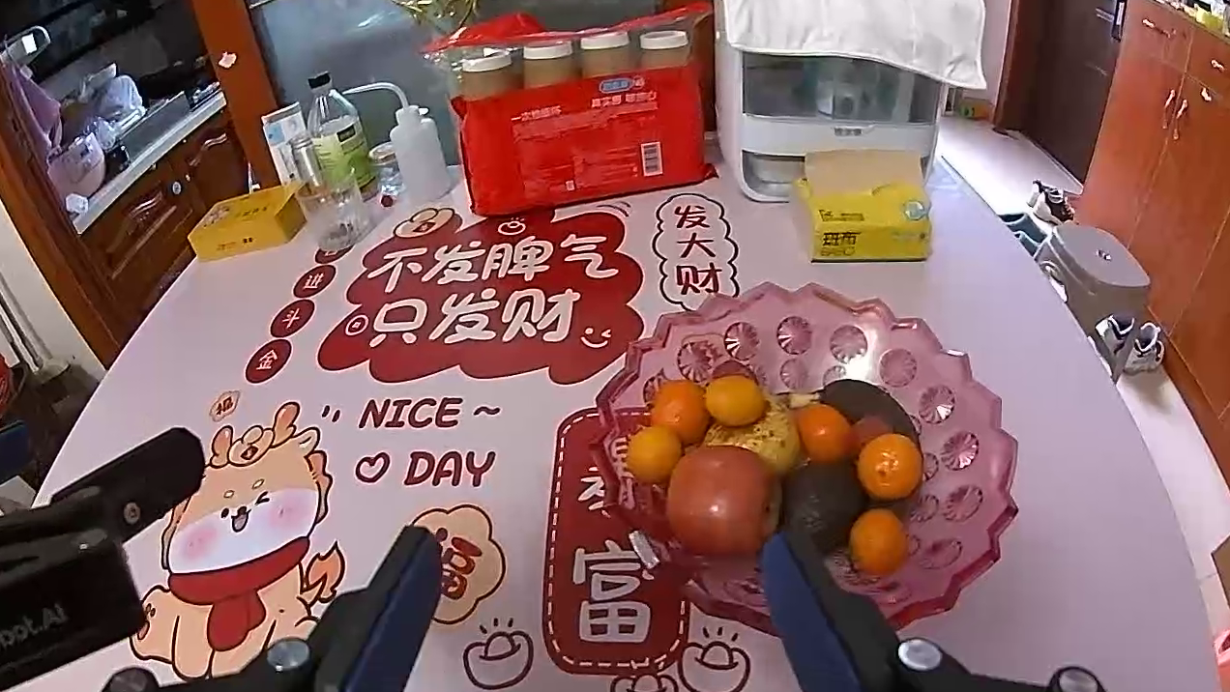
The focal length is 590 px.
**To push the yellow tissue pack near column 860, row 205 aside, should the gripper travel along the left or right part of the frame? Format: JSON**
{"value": "right"}

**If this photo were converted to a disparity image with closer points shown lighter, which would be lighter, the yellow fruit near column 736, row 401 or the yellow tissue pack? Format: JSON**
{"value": "the yellow fruit"}

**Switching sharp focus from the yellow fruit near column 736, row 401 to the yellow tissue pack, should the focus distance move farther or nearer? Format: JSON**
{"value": "farther"}

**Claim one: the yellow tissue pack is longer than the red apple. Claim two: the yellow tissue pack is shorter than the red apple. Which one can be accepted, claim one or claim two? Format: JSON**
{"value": "claim one"}

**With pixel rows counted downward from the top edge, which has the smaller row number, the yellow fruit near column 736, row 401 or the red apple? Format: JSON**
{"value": "the yellow fruit"}

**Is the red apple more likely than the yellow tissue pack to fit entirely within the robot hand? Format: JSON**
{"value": "yes"}

